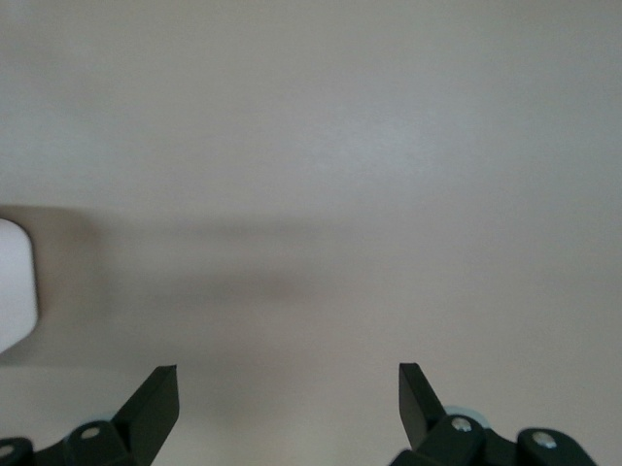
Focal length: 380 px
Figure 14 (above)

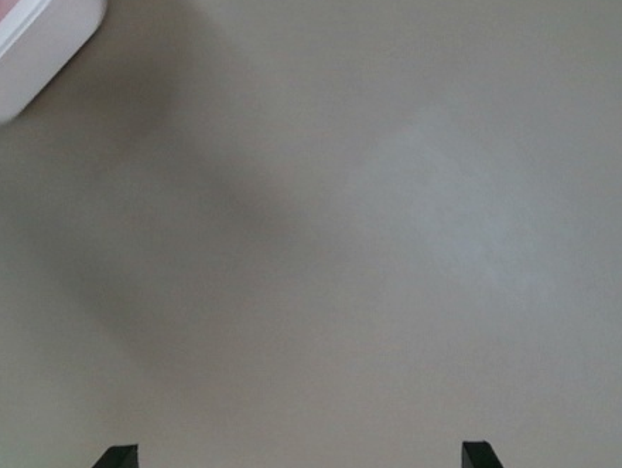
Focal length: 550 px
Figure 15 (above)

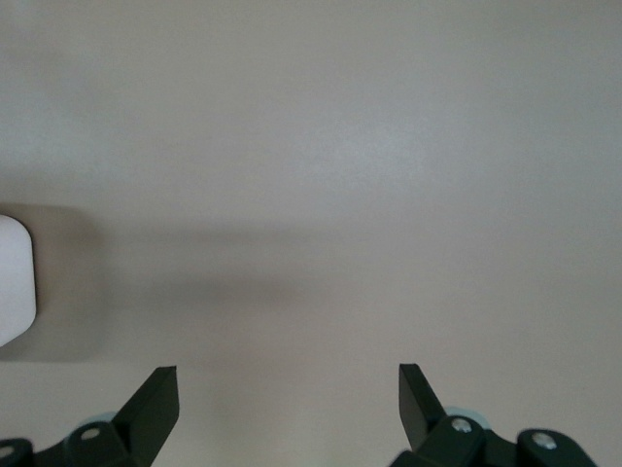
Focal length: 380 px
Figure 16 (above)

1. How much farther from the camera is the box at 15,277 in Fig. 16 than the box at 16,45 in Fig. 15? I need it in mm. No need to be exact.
90
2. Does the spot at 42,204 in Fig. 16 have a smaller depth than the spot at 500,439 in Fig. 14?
no
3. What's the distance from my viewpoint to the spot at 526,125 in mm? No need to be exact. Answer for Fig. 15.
529
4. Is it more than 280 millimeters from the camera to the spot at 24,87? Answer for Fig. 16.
yes
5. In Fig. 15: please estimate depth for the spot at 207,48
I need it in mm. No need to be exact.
555
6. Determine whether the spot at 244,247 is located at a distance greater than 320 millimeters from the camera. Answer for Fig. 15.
yes
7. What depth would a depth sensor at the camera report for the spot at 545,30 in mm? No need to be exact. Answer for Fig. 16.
548
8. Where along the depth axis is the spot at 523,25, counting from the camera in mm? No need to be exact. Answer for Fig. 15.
521
